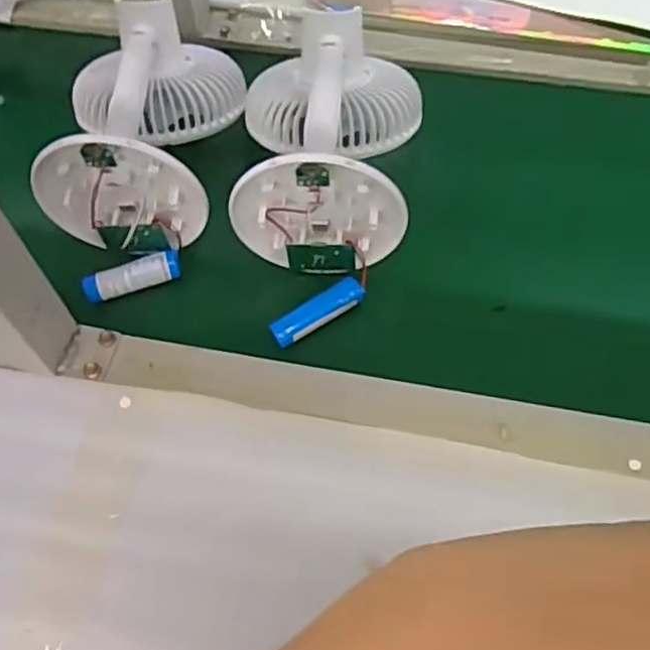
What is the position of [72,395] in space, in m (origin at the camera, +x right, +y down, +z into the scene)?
(-0.164, 0.046, 0.431)

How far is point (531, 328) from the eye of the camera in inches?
26.13

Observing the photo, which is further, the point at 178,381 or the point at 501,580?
the point at 178,381

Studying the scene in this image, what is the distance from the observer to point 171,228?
0.47 m

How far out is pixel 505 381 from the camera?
66.2 cm

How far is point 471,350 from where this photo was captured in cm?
67.3

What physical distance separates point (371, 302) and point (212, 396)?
29.1cm

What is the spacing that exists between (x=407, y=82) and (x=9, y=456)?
0.38 meters

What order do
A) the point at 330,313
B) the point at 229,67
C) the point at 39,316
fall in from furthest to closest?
the point at 229,67 > the point at 330,313 > the point at 39,316

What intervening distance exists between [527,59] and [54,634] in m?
0.55

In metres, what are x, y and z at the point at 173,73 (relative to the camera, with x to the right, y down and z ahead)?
(-0.111, -0.185, 0.506)

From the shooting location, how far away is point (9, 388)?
1.427 feet

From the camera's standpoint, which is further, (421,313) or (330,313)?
(421,313)

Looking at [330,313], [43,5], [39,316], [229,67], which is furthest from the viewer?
[43,5]

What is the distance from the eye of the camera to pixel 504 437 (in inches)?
15.81

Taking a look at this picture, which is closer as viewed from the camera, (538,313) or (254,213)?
(254,213)

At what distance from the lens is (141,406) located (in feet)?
1.37

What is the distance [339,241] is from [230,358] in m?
0.11

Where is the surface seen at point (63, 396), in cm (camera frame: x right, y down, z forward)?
(-16.9, 4.7, 43.2)

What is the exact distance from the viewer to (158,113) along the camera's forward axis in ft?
1.60

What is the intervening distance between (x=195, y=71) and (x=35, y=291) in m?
0.22

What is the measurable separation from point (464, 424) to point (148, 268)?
0.786 ft

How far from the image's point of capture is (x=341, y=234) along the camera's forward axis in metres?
0.45
